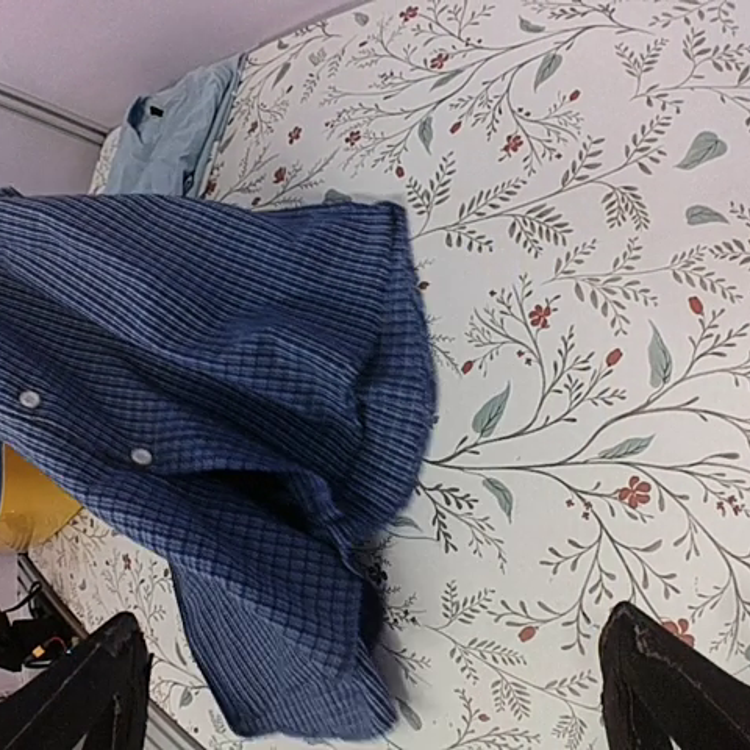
Prompt: The floral table cover near (630,178) stays where it is. Does the shirt near (213,367) need to be moved left or right to reach it?
Response: right

Prompt: As seen in this image, should the gripper go up or down to move toward the floral table cover near (630,178)?
Response: up

Prompt: If the robot picked up the shirt near (213,367) and carried it over to the floral table cover near (630,178), would it move up or down in the image?
Response: up

